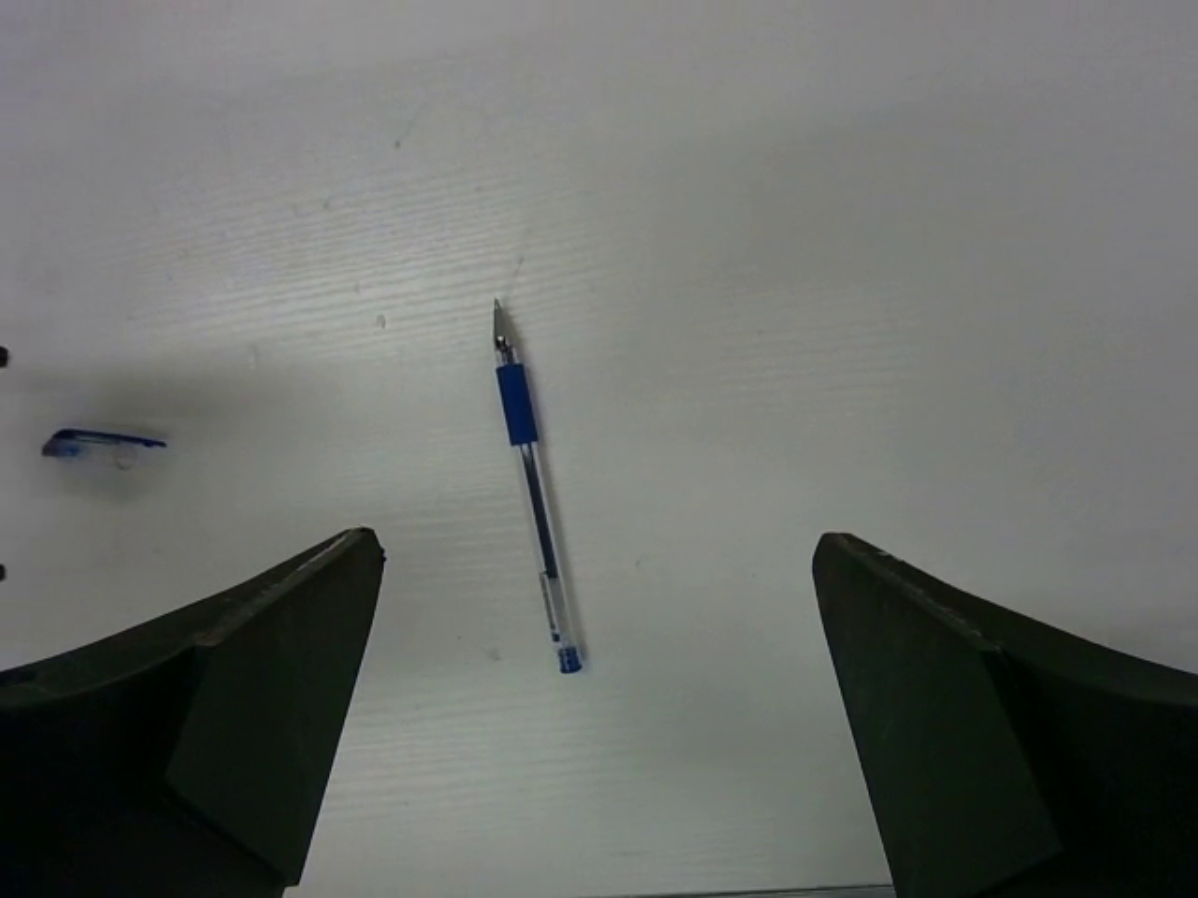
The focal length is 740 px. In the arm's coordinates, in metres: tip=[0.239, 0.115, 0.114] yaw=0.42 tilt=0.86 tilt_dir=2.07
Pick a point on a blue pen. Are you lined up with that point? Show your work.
Blue pen: pixel (513, 382)
Spot straight below the gripper: (629, 505)
Offset right in the image ≈ -0.040 m
Offset up in the image ≈ 0.044 m
Image right, in the arm's axes = (cos(yaw), sin(yaw)) = (cos(0.42), sin(0.42)) = (0.913, 0.408)
Image up, in the arm's axes = (-sin(yaw), cos(yaw)) = (-0.408, 0.913)
Move = offset right × image right + offset up × image up = -0.040 × (0.913, 0.408) + 0.044 × (-0.408, 0.913) = (-0.054, 0.024) m
Goal = tip + move = (0.239, 0.115) + (-0.054, 0.024) = (0.185, 0.139) m
Distance to move = √((-0.054)² + 0.024²) = 0.059 m
Lined up (within 0.02 m)? 0.059 ≥ 0.02, so no
